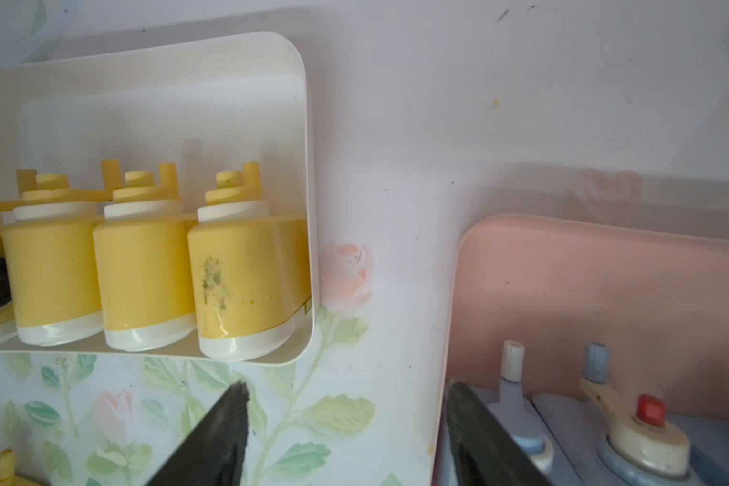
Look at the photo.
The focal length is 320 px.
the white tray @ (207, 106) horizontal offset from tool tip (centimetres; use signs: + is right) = -10.6
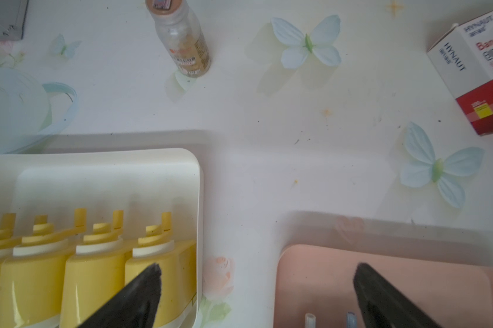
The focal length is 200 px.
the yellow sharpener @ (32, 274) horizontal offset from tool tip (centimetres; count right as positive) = -19.5
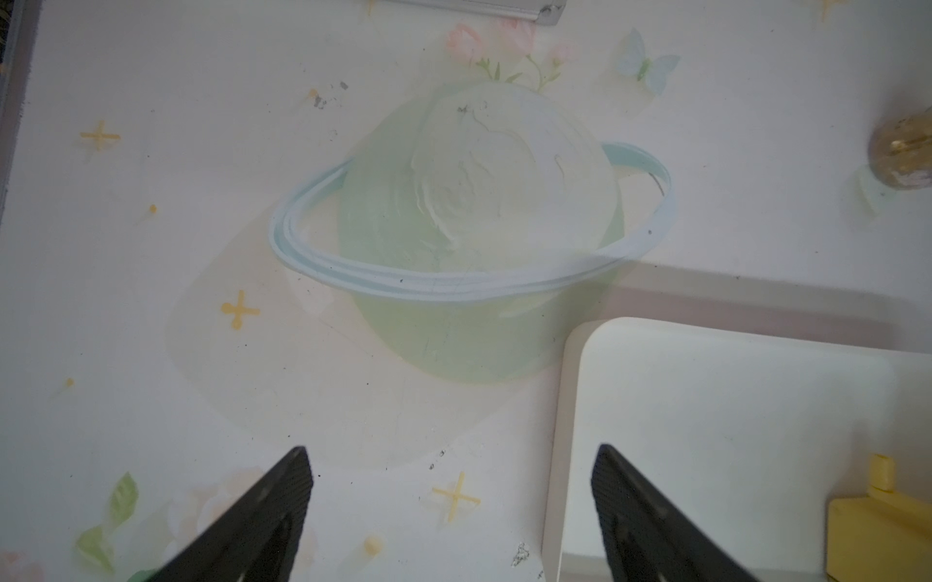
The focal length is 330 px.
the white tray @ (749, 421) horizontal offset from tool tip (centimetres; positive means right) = +20.9
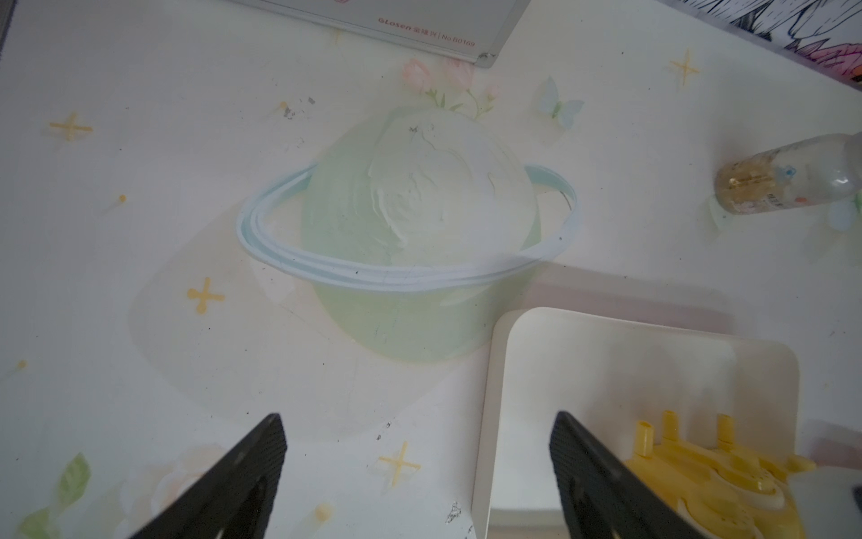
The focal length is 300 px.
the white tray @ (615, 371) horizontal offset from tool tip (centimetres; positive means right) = +17.2
